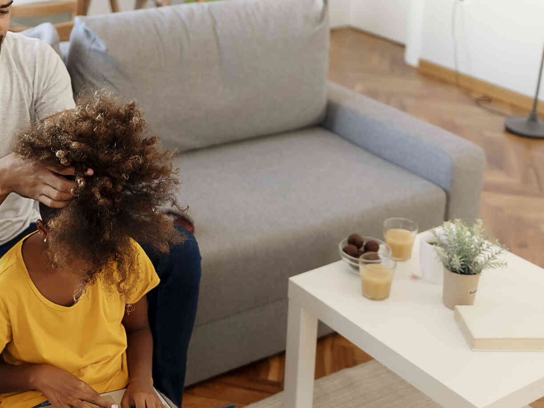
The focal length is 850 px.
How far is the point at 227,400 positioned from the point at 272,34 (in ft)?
3.72

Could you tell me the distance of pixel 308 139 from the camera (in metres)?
2.74

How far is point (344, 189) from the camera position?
240 cm

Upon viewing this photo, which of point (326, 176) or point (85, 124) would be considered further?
point (326, 176)

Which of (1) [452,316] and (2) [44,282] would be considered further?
(1) [452,316]

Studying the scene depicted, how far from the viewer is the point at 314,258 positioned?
222 centimetres

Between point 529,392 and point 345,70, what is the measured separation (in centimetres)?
345

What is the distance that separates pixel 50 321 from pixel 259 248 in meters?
0.74

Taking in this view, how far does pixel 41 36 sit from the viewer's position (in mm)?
2254

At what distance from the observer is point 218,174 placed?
2441 mm

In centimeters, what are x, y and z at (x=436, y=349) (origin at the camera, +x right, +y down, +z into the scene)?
(32, 28, 165)

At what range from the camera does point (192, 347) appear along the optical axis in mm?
2094

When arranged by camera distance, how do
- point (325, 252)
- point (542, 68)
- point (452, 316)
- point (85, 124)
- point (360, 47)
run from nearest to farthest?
1. point (85, 124)
2. point (452, 316)
3. point (325, 252)
4. point (542, 68)
5. point (360, 47)

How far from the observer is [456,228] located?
1.78 metres

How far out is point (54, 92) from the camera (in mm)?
1855

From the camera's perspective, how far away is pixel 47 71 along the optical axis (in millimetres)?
1859

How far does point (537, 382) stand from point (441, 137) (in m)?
1.09

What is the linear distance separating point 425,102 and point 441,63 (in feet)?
1.79

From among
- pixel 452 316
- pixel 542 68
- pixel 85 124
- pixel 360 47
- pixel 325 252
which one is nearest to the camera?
pixel 85 124

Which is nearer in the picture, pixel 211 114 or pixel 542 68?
pixel 211 114

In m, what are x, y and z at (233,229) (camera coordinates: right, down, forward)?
(-0.10, 0.06, 2.15)

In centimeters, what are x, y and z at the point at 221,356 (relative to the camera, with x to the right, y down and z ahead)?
(-13, 39, 217)

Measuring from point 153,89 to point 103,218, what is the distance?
3.77 ft
